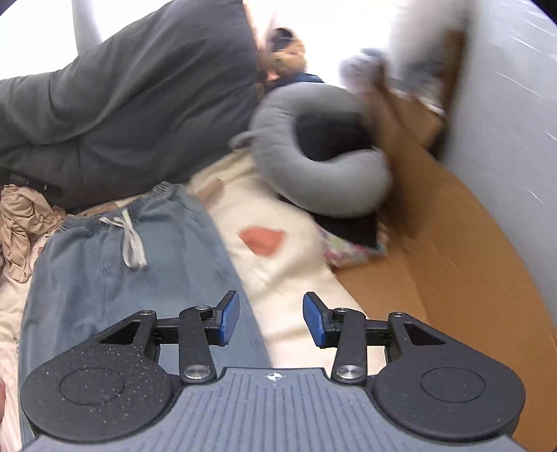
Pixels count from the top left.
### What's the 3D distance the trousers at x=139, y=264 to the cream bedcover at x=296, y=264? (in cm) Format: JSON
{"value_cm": 28.4}

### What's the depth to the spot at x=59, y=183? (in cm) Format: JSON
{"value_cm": 42.5}

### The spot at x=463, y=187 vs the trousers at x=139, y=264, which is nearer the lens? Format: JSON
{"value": "spot at x=463, y=187"}

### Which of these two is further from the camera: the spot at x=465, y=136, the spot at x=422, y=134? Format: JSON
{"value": "spot at x=422, y=134"}

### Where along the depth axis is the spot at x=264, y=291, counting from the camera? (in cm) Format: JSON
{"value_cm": 39.8}

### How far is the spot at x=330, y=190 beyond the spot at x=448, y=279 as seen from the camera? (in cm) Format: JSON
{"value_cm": 8.4}

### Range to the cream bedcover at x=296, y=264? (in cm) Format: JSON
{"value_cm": 42.2}

